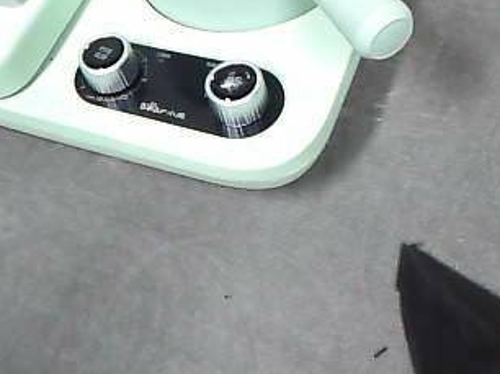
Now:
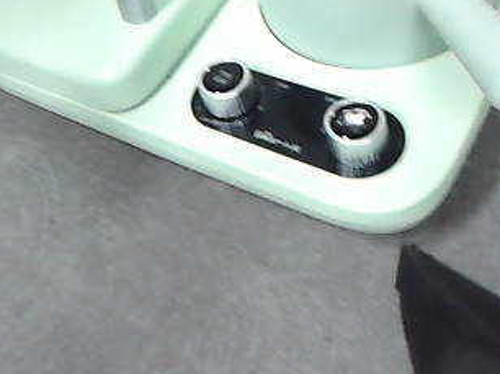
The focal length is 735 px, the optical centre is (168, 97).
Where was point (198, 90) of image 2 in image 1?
[80, 68]
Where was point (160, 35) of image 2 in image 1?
[36, 16]
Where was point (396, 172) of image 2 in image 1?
[278, 127]
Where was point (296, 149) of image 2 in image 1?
[181, 116]
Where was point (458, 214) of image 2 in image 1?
[341, 162]
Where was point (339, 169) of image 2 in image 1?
[224, 131]
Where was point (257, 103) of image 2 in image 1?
[140, 75]
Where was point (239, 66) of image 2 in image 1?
[118, 40]
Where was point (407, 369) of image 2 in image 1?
[305, 316]
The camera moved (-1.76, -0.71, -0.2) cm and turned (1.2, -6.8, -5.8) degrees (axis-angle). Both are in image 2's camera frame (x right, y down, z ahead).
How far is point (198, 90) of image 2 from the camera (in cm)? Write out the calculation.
In image 1: (80, 68)
Lens distortion: small
With the camera's turn undone = (80, 68) rotated by (-1.2, 6.8, 5.8) degrees = (170, 79)
Shift in x = 170 - 198 = -28 px
Pixels from centre = 170 - 168 = 2 px
Depth = (focal length · move right - pixels from centre · move ahead) / shift = (735 · (-1.76) - 2 · (-0.2)) / (-28) = (-1293.6 - (-0.4)) / (-28) = -1293.2 / (-28) = 46.2 cm
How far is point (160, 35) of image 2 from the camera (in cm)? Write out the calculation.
In image 1: (36, 16)
Lens distortion: small
With the camera's turn undone = (36, 16) rotated by (-1.2, 6.8, 5.8) degrees = (133, 24)
Shift in x = 133 - 160 = -27 px
Pixels from centre = 133 - 168 = -35 px
Depth = (focal length · move right - pixels from centre · move ahead) / shift = (735 · (-1.76) - (-35) · (-0.2)) / (-27) = (-1293.6 - 7) / (-27) = -1300.6 / (-27) = 48.2 cm
